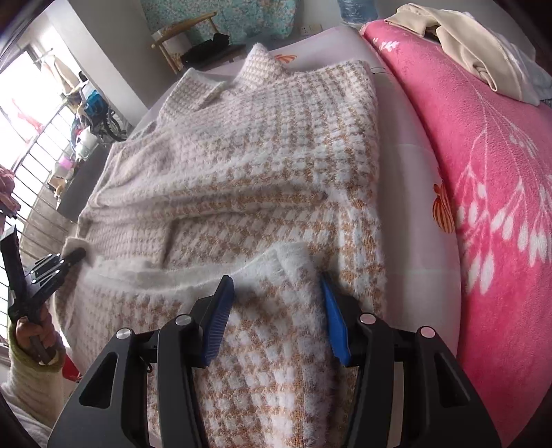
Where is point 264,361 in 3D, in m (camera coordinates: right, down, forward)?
(-0.005, 0.073, 0.101)

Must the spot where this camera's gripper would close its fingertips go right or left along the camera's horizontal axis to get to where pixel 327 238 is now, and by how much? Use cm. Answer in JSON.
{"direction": "right", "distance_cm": 3.1}

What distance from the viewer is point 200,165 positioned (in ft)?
0.584

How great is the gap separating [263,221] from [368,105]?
0.440 feet

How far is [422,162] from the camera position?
129 mm

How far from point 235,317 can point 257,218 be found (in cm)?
6.6

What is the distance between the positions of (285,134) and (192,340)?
0.505ft

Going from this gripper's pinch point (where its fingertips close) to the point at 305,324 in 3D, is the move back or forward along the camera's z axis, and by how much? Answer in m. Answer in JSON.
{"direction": "back", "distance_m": 0.033}

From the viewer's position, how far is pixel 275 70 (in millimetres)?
235

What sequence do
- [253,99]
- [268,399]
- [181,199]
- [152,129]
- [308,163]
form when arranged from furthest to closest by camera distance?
[152,129] > [253,99] > [181,199] > [308,163] > [268,399]

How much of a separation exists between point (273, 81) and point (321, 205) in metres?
0.221

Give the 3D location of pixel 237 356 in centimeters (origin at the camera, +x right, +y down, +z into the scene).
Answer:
(-2.2, 7.7, 10.9)

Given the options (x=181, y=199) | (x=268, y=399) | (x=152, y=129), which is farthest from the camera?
(x=152, y=129)

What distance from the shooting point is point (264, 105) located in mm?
191

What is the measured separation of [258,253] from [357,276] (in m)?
0.065

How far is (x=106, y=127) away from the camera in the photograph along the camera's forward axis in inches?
52.36

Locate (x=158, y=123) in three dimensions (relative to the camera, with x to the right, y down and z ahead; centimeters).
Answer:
(-22.2, -20.2, 32.8)

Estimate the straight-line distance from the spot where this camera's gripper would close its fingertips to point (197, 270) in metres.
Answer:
0.062

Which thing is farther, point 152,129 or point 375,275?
point 152,129

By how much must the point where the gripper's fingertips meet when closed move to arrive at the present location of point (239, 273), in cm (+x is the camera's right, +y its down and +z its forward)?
(-2.2, -0.9, 0.0)

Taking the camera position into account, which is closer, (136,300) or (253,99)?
(136,300)

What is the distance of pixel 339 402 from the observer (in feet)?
0.265

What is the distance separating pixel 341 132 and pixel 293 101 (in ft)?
0.239

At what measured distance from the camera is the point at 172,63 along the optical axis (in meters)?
0.923

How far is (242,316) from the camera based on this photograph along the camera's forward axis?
116 mm

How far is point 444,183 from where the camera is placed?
0.128 meters

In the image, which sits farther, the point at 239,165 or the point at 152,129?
the point at 152,129
